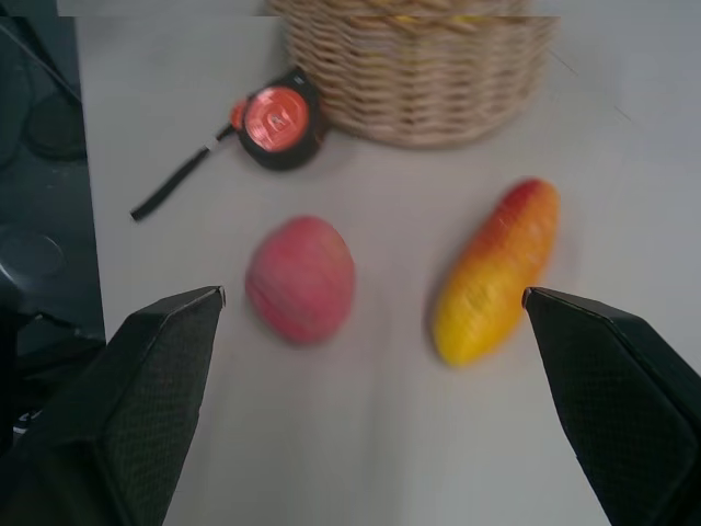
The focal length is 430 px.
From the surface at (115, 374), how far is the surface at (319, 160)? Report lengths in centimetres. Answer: Approx. 28.1cm.
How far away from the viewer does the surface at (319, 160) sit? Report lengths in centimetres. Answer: Approx. 32.6cm.
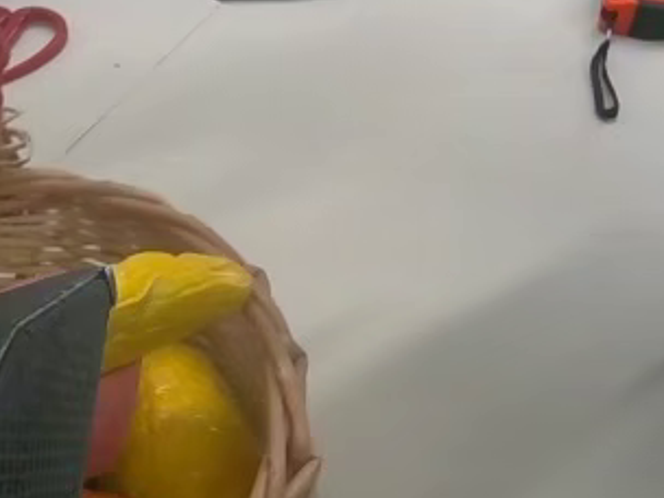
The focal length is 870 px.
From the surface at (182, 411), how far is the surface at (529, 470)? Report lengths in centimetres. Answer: Approx. 13.2cm.
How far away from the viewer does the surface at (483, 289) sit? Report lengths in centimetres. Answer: Approx. 38.7cm.
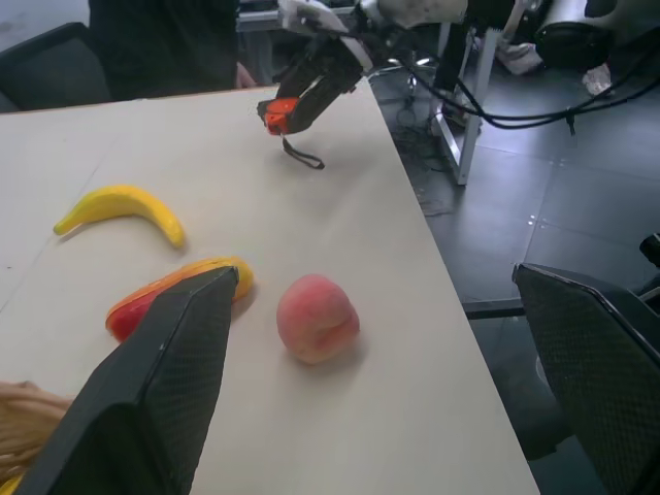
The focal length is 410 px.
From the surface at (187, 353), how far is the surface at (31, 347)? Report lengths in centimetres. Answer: Approx. 35.7cm.
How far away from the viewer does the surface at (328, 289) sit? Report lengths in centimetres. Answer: Approx. 27.2cm.
